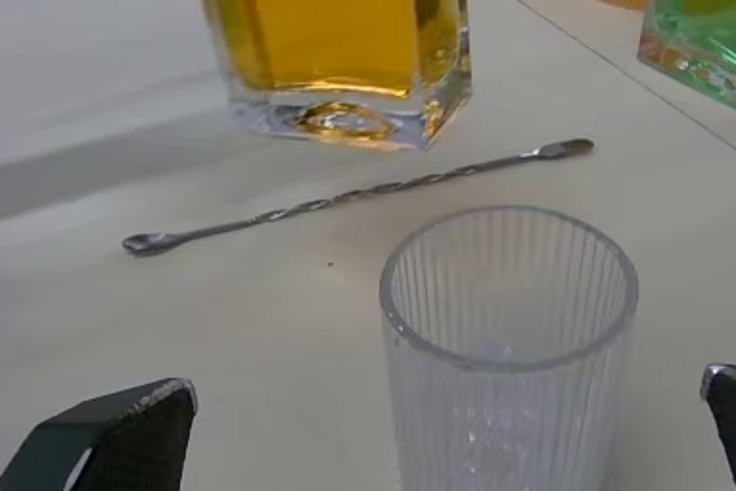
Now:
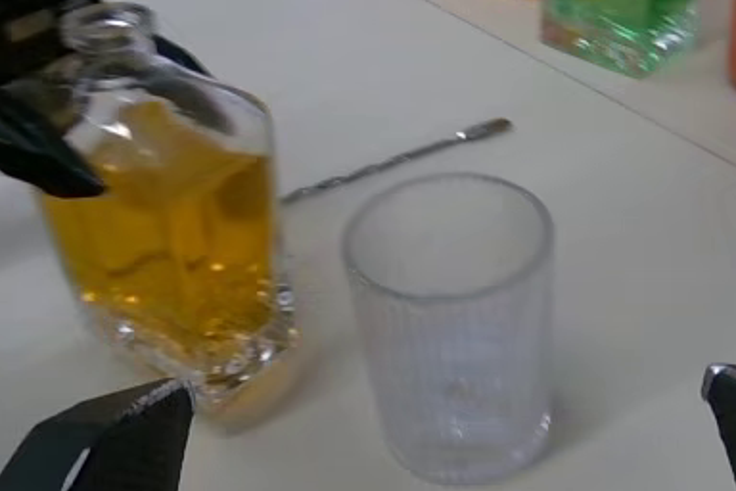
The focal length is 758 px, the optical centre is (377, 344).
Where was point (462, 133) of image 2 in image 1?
[538, 151]
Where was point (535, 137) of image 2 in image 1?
[619, 165]
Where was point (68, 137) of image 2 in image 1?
moved
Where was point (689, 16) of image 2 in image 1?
out of view
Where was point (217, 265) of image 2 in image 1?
moved
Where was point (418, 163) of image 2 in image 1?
[485, 178]
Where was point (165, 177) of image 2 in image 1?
moved
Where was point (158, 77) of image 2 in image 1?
moved
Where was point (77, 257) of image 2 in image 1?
moved
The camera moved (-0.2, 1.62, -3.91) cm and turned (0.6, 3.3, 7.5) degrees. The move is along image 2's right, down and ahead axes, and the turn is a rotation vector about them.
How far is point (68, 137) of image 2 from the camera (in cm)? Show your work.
Same point in image 1: it moved, so can't triangulate
Depth ≈ 25.6 cm
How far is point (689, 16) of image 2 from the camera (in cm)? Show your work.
Same point in image 1: out of view, so can't triangulate
Depth ≈ 48.0 cm
